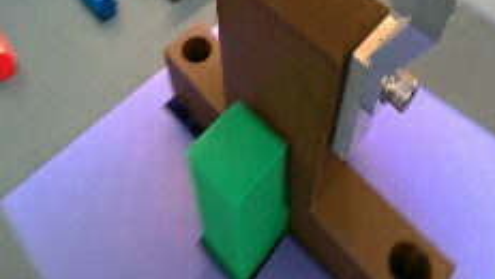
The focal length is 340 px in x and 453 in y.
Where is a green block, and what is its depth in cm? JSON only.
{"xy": [238, 164], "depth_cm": 13.5}
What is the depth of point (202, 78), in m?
0.20
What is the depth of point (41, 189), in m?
0.19
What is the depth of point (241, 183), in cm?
13.0
